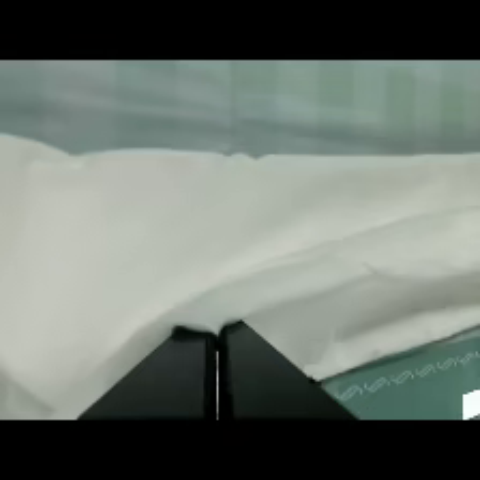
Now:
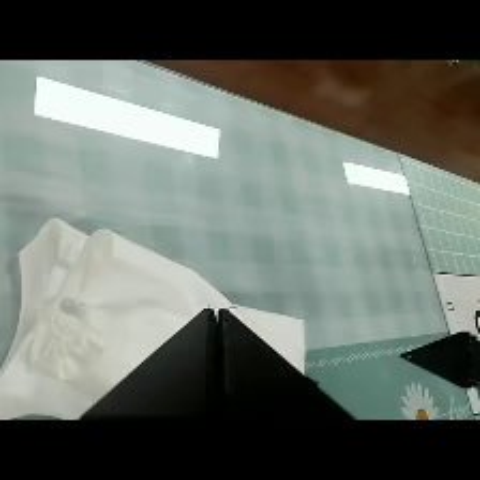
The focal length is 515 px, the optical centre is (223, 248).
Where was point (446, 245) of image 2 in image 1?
out of view
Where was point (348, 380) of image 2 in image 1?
out of view
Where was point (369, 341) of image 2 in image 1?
out of view
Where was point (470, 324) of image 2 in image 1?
out of view
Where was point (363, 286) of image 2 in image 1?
out of view
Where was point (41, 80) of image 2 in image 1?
out of view
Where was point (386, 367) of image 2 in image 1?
out of view
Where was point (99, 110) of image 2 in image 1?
out of view
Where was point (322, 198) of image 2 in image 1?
out of view
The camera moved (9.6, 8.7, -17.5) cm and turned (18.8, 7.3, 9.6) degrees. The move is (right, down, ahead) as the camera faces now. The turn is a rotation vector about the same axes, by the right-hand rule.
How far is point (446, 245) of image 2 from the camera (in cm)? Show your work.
Match in image 1: out of view, so can't triangulate
Depth ~ 106.3 cm
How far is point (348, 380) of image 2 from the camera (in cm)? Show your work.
Match in image 1: out of view, so can't triangulate
Depth ~ 70.6 cm
